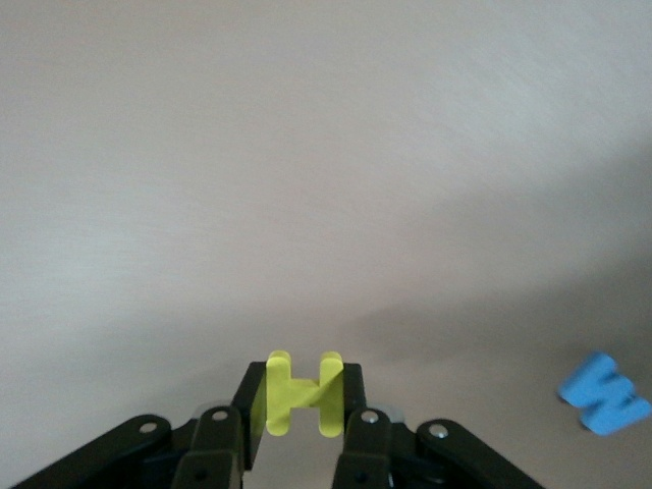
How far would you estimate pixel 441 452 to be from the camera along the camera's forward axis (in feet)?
0.329

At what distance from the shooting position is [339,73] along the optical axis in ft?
0.674

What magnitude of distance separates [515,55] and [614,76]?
0.050m

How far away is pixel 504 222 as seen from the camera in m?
0.206

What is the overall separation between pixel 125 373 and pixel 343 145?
0.178 m

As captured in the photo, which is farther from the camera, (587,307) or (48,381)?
(48,381)

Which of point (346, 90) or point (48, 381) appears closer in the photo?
point (346, 90)

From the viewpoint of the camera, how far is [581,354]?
208mm

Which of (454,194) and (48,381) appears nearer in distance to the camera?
(454,194)

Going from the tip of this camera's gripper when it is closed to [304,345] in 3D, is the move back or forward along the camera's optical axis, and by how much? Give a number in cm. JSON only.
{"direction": "forward", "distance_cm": 5.3}

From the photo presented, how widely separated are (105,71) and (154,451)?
7.87 inches

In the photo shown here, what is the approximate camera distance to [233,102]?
0.688 ft

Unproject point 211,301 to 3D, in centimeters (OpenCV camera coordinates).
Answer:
(-6.5, 2.9, 21.8)

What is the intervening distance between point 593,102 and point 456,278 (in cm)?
11.3

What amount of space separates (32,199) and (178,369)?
0.127 meters

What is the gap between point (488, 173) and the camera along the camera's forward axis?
205mm

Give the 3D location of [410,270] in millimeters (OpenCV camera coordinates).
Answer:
(43, 12, 211)

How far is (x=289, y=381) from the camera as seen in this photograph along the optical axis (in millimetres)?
153

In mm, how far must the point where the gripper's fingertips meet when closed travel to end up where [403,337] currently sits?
72

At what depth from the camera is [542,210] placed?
204 millimetres

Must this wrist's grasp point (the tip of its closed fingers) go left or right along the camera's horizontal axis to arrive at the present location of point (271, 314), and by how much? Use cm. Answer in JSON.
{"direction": "left", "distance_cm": 2.1}

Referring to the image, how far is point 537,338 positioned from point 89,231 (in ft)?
0.828

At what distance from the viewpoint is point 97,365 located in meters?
0.225

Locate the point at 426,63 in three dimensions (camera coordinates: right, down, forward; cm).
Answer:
(5.0, -9.5, 20.2)

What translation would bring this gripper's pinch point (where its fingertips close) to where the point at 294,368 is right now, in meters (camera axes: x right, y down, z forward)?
(-0.009, 0.004, 0.054)
